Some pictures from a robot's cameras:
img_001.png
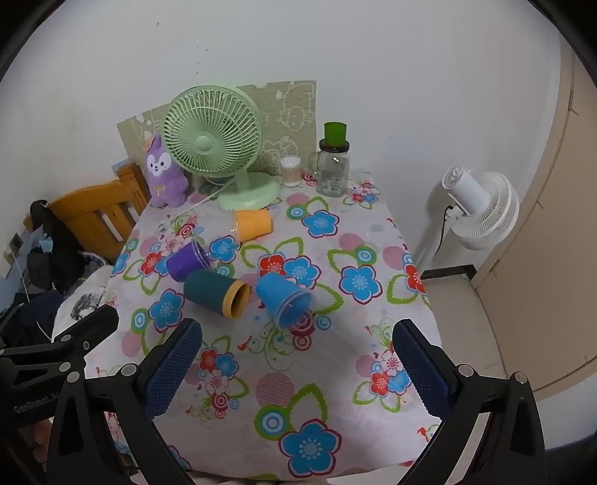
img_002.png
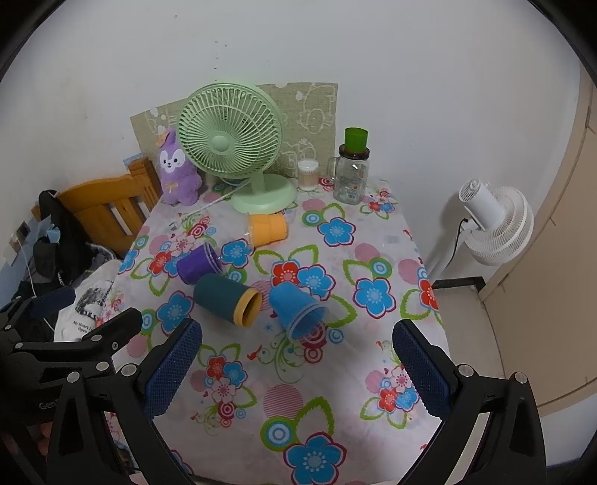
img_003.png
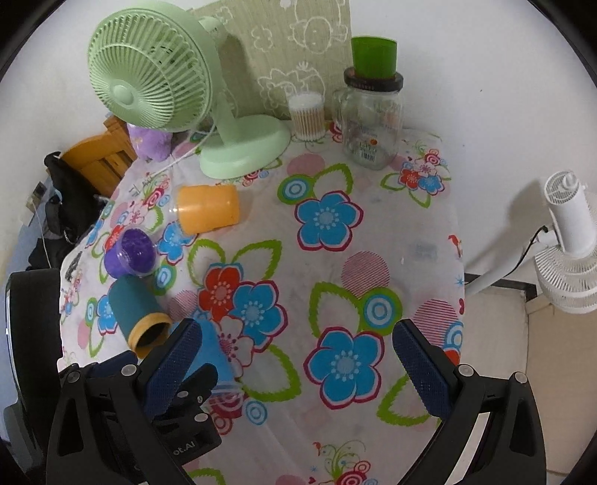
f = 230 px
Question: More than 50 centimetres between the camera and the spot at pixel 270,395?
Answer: no

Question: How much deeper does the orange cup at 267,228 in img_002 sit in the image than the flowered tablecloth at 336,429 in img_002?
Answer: Roughly 19 centimetres farther from the camera.

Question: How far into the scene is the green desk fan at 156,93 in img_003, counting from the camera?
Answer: About 17 centimetres.

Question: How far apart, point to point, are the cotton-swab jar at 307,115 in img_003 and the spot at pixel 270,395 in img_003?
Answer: That's roughly 38 centimetres.

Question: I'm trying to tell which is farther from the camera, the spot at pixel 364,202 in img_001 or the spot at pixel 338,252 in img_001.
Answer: The spot at pixel 364,202 in img_001 is further.

